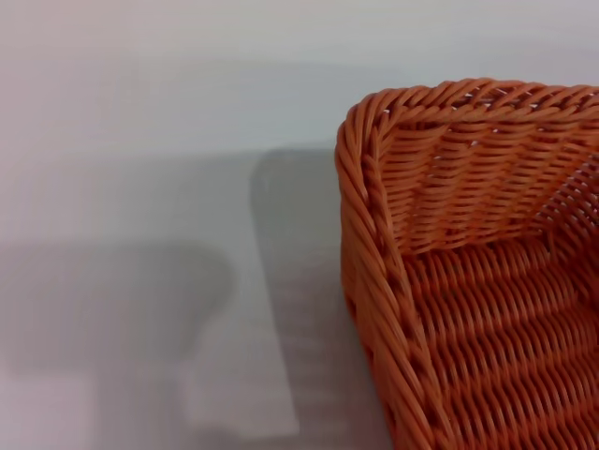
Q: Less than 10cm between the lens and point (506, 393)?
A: No.
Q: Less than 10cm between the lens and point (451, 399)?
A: No.
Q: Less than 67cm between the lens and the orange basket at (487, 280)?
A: Yes.
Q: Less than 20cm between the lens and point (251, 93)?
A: No.
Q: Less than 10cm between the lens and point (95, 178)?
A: No.
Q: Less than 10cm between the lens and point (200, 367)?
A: No.
